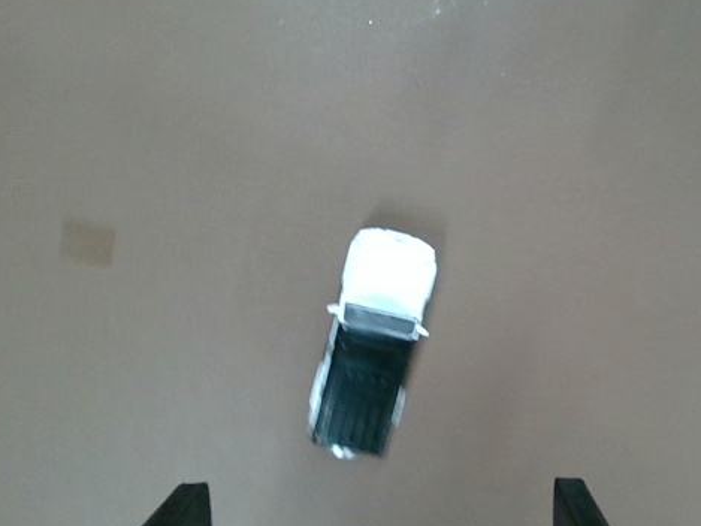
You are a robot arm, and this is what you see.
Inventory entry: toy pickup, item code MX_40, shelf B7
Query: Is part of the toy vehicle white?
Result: Yes, part of the toy vehicle is white.
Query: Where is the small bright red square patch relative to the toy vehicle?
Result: The small square patch is tan, not red, and it is to the left of the toy vehicle.
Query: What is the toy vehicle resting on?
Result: A plain brownish surface
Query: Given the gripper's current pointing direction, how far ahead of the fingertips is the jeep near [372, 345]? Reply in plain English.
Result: 16.5cm from the fingertips.
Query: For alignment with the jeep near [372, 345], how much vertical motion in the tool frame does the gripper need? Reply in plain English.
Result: That's 0.8cm up, gripper frame.
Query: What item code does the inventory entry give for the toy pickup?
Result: The item code for the toy pickup is MX_40.
